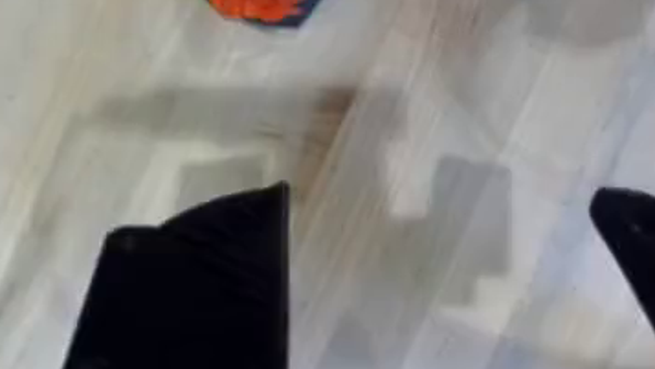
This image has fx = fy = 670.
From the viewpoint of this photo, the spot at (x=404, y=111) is 15 inches away.
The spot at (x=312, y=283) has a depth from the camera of 15 inches.
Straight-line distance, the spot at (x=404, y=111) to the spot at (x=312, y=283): 4 inches.
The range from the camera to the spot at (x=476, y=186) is 16 inches.
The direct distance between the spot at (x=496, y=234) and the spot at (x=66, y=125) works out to 10 inches.
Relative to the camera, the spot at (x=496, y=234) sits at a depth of 16 inches.
